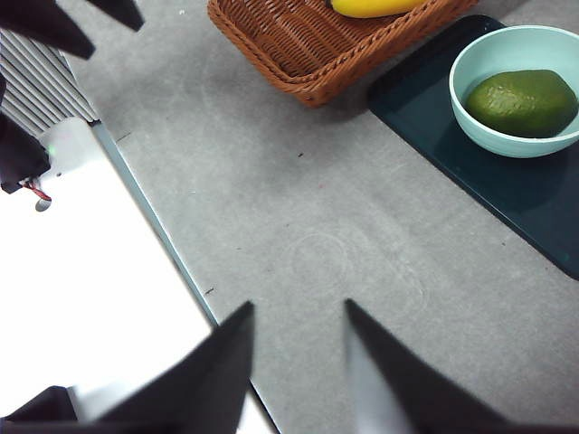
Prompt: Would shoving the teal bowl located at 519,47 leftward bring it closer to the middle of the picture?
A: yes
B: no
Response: A: yes

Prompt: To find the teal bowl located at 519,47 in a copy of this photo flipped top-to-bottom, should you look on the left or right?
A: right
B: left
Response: A: right

